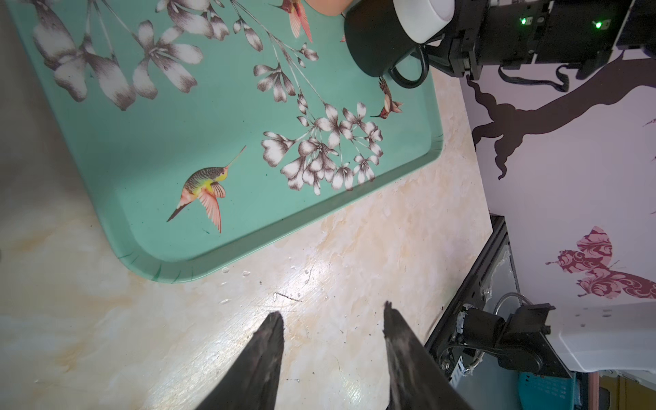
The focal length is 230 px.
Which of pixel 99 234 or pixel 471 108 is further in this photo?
pixel 471 108

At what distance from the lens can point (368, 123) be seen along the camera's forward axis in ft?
1.050

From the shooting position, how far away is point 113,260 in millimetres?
162

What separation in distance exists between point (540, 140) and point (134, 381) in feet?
2.403

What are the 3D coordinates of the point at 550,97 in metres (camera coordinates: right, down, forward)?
(0.446, -0.188, 0.463)

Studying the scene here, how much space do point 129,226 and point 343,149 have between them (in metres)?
0.218

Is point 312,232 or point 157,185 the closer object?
point 157,185

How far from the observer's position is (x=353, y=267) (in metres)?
0.298

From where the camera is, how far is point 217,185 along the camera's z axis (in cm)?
20.2

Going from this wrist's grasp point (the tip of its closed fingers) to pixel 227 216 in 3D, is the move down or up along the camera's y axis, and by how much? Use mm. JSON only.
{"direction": "up", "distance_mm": 34}

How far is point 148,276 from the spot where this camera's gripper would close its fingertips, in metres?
0.142

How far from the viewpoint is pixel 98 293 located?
0.516 ft

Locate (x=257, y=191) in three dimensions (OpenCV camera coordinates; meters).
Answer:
(-0.072, -0.005, 0.223)

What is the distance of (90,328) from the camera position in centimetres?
15.4

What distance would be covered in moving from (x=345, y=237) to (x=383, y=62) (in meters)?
0.218

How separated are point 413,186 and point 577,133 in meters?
0.375

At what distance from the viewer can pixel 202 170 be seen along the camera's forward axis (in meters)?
0.195

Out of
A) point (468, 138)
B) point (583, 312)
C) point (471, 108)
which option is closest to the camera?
point (583, 312)

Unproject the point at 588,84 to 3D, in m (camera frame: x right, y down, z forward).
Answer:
(0.474, -0.193, 0.419)

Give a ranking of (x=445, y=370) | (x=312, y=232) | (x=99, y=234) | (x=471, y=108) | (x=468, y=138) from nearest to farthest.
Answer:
(x=99, y=234)
(x=312, y=232)
(x=445, y=370)
(x=468, y=138)
(x=471, y=108)

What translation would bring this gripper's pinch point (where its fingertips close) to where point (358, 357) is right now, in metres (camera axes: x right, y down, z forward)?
(0.035, 0.144, 0.201)

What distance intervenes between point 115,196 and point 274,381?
16.4 centimetres

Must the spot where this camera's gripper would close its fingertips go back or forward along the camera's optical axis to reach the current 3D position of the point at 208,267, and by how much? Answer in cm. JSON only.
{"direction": "forward", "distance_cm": 9.0}

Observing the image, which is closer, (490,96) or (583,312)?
(583,312)

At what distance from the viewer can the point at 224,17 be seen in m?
0.209

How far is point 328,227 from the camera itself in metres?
0.276

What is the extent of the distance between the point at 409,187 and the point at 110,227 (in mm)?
358
